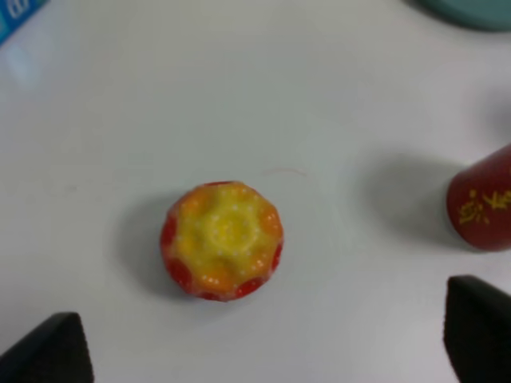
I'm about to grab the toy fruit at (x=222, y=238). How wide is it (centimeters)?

Approx. 6.7 centimeters.

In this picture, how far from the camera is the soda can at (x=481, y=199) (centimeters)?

Approx. 30.3 centimeters.

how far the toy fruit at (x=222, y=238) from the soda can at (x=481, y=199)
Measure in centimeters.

Approx. 17.0 centimeters.

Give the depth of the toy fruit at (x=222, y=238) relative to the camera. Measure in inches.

Approx. 9.5 inches.

